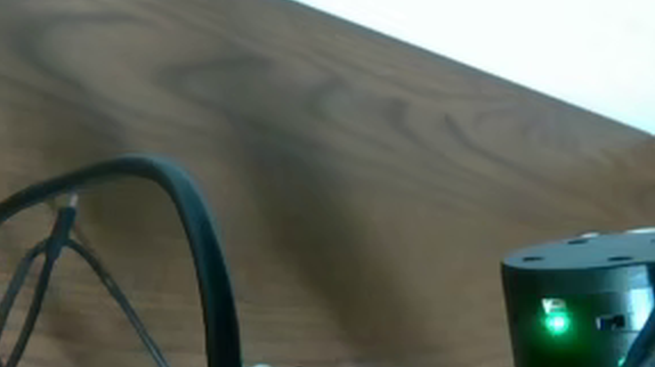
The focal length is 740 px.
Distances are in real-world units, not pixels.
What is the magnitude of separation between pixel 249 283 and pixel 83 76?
0.602 ft

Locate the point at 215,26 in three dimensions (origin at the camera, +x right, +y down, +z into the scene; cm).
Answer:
(-8.8, -12.2, 57.1)

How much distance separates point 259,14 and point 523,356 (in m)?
0.439

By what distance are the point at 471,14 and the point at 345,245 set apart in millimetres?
249

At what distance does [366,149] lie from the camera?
0.642m

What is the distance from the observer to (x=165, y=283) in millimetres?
477

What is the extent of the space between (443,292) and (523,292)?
436 millimetres

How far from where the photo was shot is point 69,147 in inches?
18.09

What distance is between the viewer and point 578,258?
8.85 inches

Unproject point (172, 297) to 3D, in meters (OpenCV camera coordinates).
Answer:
(-0.103, 0.075, 0.478)

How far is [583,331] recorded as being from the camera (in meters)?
0.214

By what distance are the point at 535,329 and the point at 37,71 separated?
36.2cm

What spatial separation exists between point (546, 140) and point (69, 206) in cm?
55.3

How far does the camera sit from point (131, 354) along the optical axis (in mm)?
447

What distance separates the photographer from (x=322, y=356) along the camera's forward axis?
0.546 m

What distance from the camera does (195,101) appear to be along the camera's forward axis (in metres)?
0.538

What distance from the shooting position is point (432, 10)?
678mm

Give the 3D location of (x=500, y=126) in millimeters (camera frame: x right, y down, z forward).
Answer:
(171, -57, 781)
